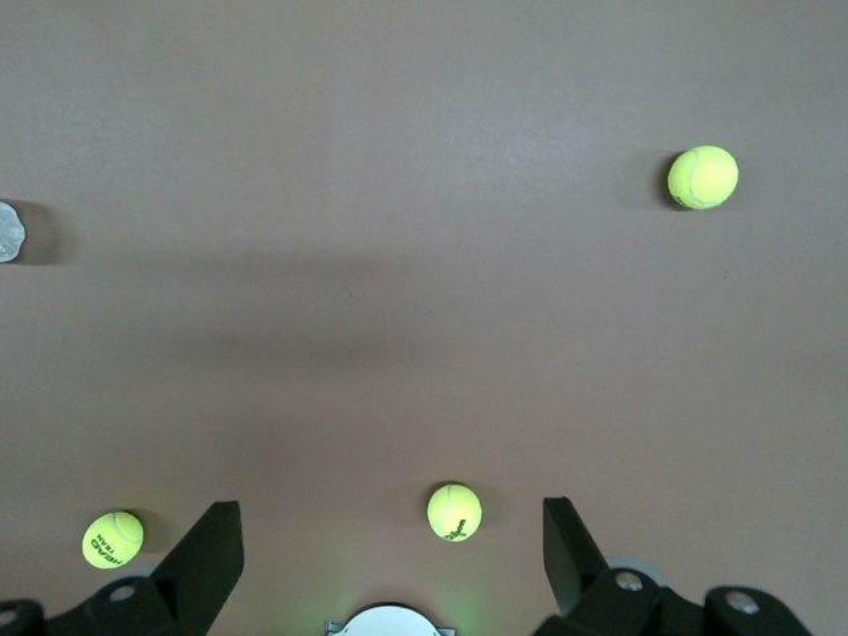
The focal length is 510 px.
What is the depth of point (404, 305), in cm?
61.3
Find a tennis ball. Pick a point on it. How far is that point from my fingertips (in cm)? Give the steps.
Where the fingertips would meet: at (393, 506), depth: about 16.4 cm
Tennis ball: at (705, 172), depth: about 52.3 cm
Ahead = object depth - fingertip depth = 52.3 - 16.4 = 35.9 cm
Right of the fingertips: about 29.7 cm
Down from the fingertips: about -21.1 cm
Straight-line distance = sqrt(ahead^2 + right^2 + down^2) = sqrt(35.9^2 + 29.7^2 + (-21.1)^2) = 51.1 cm
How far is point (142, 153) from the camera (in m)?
0.569
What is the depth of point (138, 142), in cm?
56.6
